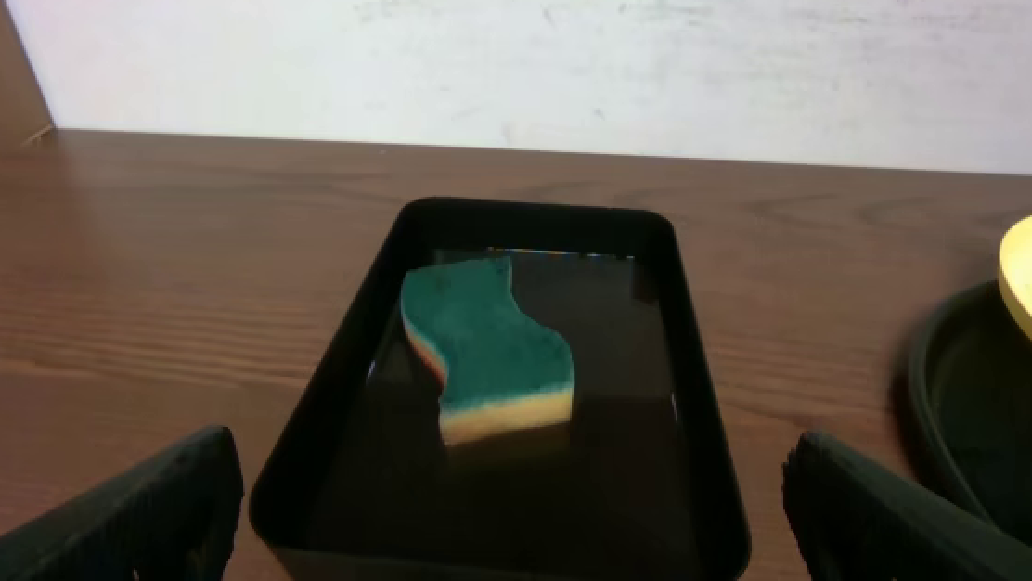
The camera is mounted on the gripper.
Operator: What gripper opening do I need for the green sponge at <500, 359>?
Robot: approximately 7.3 cm
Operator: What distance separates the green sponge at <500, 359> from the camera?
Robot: approximately 31.0 cm
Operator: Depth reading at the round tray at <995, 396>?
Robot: approximately 33.0 cm
